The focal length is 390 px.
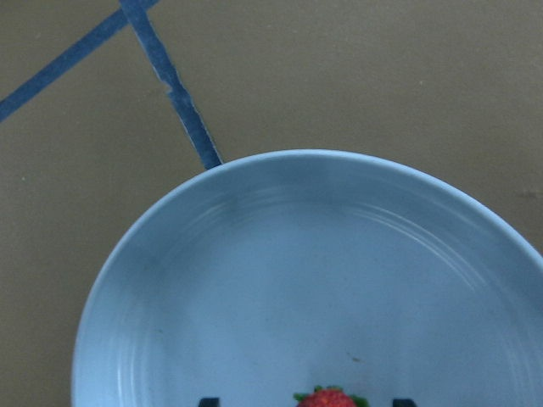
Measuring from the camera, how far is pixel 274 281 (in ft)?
0.56

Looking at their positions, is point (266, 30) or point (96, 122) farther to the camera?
point (96, 122)

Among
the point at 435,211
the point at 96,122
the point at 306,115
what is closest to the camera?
the point at 435,211

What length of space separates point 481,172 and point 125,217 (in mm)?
162

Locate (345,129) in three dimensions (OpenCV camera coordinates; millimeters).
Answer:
(31, -31, 168)

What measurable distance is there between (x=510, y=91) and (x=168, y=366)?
187 mm

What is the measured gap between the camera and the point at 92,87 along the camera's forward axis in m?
0.20

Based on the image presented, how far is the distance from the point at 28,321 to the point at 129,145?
0.366 ft

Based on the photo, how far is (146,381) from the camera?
0.597 feet

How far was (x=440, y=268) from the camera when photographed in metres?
0.15

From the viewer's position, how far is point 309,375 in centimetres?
16.8

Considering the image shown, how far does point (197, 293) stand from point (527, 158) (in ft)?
0.48

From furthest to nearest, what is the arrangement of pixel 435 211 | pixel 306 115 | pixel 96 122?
pixel 96 122 > pixel 306 115 > pixel 435 211

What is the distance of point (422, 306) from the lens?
0.16 meters

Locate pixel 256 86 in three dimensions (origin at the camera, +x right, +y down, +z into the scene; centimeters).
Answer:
(-0.7, -5.3, 17.9)

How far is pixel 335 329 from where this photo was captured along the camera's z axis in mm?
165

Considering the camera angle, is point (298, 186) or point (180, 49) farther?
point (180, 49)

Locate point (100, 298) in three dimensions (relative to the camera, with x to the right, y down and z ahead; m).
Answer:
(-0.074, 0.042, 0.170)

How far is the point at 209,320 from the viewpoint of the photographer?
179mm

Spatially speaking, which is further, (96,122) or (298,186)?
(96,122)

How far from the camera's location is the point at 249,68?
180mm

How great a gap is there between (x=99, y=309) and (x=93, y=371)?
29 mm

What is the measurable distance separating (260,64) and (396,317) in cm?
12.4
